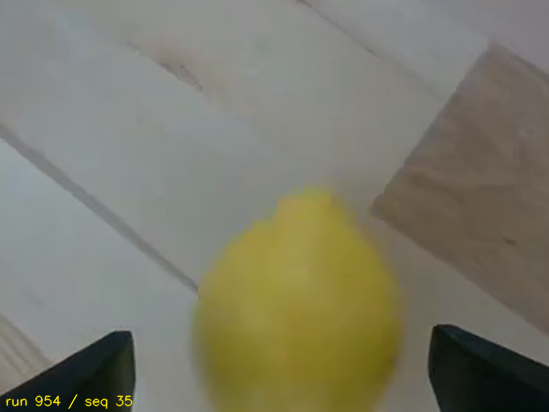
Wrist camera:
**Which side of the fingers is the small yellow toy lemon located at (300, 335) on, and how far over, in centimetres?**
0.4 cm to the right

